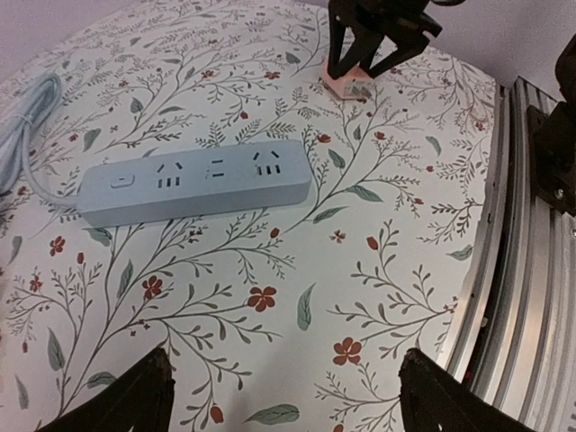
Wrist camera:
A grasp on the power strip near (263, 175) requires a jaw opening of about 4.6 centimetres.
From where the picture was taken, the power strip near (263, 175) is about 20.7 centimetres away.
